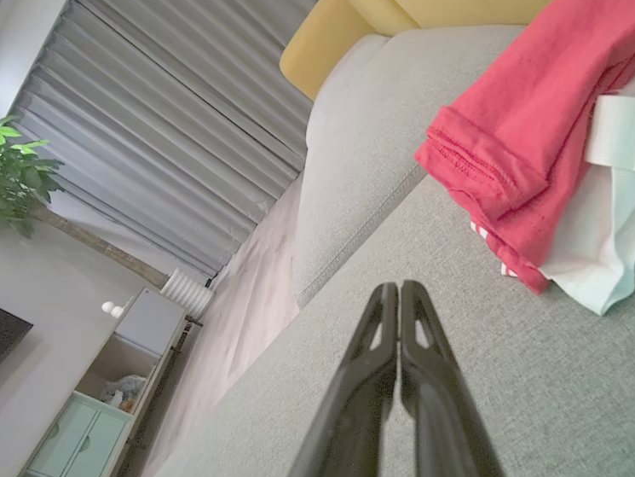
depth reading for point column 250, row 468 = 0.32 meters
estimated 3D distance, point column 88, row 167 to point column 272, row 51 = 1.83 meters
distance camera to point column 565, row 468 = 0.13 meters
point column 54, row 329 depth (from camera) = 2.92 meters
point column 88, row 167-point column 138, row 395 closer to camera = point column 138, row 395
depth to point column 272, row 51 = 3.49 meters
